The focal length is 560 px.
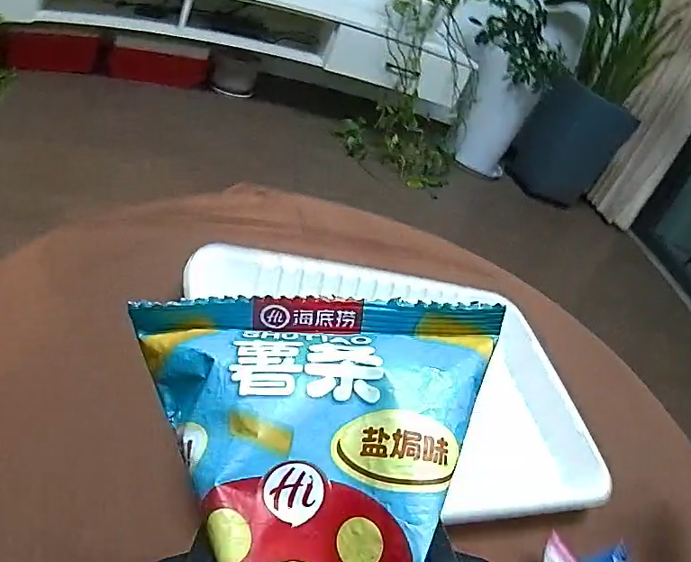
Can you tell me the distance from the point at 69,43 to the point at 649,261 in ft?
8.653

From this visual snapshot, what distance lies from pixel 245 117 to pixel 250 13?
1.368ft

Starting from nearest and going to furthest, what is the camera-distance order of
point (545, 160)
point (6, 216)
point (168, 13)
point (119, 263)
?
1. point (119, 263)
2. point (6, 216)
3. point (168, 13)
4. point (545, 160)

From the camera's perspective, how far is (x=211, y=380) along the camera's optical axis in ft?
0.321

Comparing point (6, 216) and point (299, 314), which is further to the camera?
point (6, 216)

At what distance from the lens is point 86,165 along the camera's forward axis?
1.335m

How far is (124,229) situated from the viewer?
0.427 metres

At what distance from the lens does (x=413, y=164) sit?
6.411 feet

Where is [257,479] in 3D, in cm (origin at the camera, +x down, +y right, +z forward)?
(3.4, -1.5, 9.1)

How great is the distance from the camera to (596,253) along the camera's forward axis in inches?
86.34

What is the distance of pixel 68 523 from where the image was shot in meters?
0.235

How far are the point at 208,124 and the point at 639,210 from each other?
6.753ft

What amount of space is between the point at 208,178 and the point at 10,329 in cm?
121.9

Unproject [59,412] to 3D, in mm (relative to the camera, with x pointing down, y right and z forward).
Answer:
(71, -164, 281)

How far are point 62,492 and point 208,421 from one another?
21.1 cm

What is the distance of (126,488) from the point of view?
0.864ft

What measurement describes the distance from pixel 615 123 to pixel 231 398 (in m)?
2.342

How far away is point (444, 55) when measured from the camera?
6.167ft

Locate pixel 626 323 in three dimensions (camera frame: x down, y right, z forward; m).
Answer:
(0.120, 1.012, 1.823)

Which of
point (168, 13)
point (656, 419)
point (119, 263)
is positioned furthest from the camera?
point (168, 13)

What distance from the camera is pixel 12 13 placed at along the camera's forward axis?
1386 millimetres

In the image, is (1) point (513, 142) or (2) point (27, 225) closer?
(2) point (27, 225)
